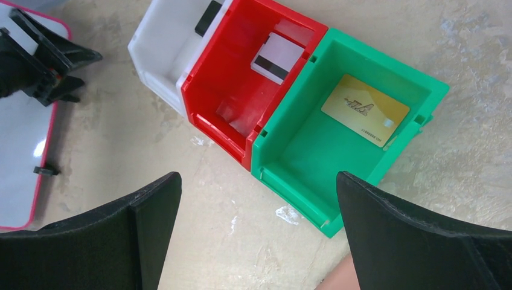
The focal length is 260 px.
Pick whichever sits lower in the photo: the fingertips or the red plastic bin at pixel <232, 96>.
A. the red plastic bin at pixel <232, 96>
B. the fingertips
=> B
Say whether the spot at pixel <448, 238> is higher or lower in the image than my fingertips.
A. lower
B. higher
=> A
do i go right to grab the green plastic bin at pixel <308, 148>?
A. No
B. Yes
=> B
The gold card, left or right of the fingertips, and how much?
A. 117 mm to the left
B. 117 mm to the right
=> B
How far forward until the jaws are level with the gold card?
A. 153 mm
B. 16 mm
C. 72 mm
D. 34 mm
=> A
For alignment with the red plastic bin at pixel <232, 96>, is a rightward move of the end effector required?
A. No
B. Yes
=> A
